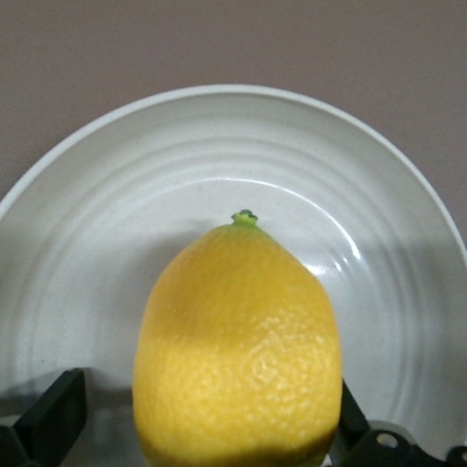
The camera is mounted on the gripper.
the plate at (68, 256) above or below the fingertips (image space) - above
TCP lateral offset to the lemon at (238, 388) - right by 13 mm
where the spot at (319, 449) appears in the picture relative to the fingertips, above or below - below
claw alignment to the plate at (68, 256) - left by 45 mm, up by 59 mm
